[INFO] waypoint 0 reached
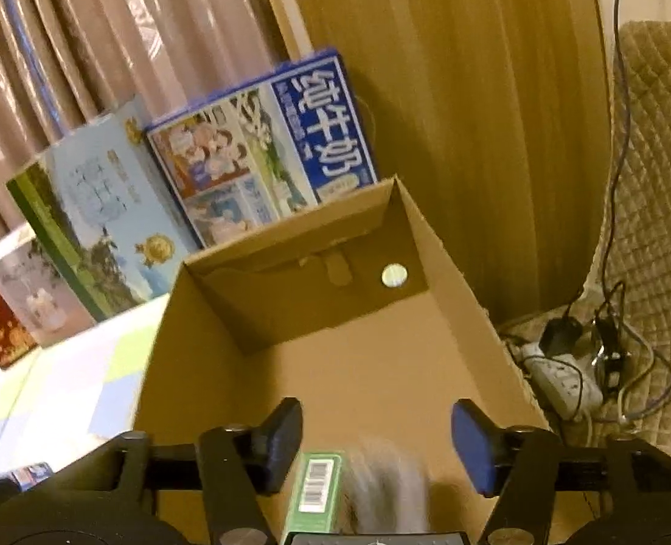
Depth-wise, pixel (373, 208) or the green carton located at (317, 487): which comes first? The green carton located at (317, 487)
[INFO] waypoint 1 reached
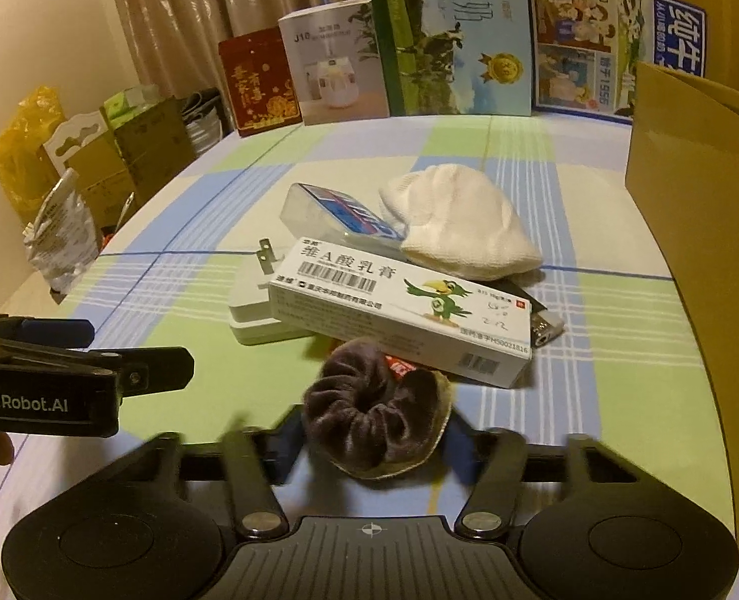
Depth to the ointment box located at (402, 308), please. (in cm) 16.8 centimetres
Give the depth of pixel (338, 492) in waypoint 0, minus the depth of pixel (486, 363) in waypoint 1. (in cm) 7.0 centimetres
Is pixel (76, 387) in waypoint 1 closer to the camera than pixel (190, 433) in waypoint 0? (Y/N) Y
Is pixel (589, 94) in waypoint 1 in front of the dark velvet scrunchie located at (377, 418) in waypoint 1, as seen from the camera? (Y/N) N
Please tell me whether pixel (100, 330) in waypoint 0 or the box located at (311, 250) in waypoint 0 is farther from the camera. Pixel (100, 330) in waypoint 0
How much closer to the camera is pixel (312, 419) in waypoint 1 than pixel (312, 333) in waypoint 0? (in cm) 34.2 centimetres
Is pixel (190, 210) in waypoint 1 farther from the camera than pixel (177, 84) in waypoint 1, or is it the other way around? Pixel (177, 84) in waypoint 1
